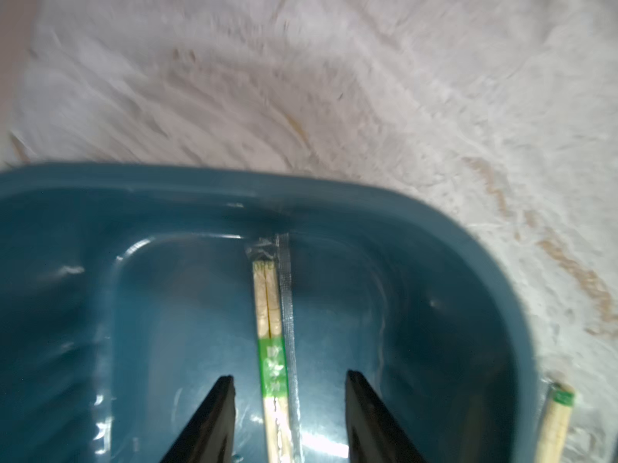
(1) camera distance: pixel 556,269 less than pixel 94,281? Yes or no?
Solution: No.
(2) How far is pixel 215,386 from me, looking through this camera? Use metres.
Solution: 0.081
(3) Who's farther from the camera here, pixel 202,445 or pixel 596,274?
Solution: pixel 596,274
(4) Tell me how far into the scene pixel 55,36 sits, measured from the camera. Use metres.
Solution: 0.110
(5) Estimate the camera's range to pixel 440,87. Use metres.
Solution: 0.126
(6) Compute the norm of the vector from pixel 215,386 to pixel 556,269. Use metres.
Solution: 0.162
